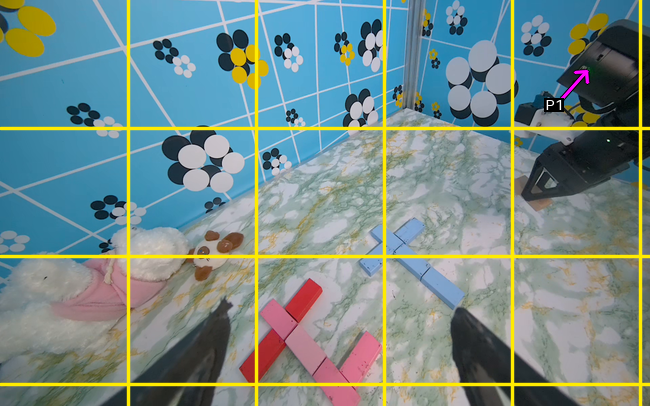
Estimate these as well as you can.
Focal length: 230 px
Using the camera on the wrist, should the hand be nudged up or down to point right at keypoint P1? up
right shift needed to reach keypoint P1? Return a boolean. true
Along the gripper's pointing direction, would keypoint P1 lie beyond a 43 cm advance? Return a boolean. false
